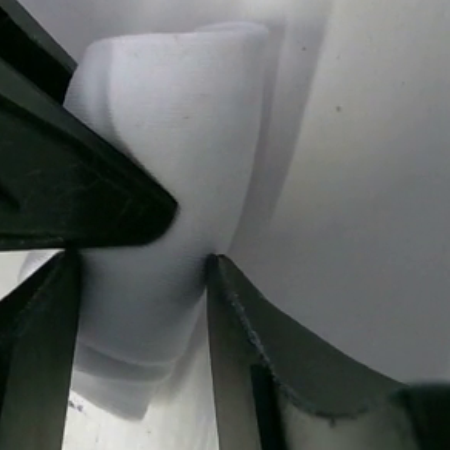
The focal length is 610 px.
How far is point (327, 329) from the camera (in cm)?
15.0
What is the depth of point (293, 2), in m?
0.16
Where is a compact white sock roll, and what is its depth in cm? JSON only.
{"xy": [174, 99], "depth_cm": 13.2}
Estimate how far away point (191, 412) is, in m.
0.17
